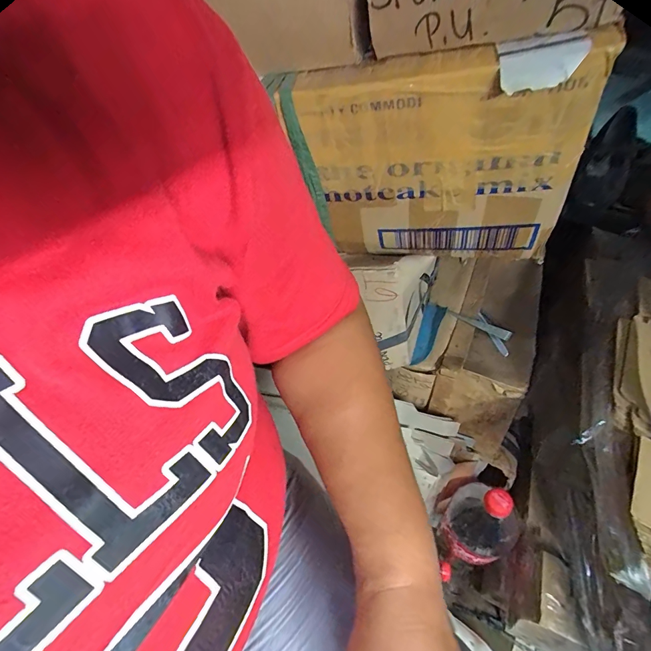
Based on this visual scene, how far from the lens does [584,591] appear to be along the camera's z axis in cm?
45.4

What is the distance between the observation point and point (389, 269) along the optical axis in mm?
401

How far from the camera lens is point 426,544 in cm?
22.5

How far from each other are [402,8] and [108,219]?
0.274 meters

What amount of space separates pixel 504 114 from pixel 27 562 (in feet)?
1.173

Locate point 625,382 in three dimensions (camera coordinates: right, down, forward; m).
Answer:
(0.295, 0.056, 0.370)

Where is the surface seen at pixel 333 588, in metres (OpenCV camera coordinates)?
(0.005, 0.186, 0.266)

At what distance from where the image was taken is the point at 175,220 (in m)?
0.143

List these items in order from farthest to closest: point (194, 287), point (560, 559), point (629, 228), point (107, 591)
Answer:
point (629, 228) → point (560, 559) → point (194, 287) → point (107, 591)

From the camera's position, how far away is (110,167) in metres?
0.131

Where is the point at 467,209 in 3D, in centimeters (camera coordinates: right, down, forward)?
(13.8, -11.3, 36.5)

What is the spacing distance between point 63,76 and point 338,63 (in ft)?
0.886

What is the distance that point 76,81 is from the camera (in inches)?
4.82

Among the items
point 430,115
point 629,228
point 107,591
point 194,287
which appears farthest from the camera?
point 629,228

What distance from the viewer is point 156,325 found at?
15.5 centimetres

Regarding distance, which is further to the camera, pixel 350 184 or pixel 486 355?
pixel 486 355

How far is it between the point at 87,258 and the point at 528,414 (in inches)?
25.17

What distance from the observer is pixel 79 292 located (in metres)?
0.129

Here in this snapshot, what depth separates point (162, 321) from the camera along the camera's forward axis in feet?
0.513

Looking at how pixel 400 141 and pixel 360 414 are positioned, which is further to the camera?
pixel 400 141

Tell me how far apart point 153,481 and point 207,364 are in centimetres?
5.0

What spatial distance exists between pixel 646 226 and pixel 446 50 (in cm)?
53.1

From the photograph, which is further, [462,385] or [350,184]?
[462,385]
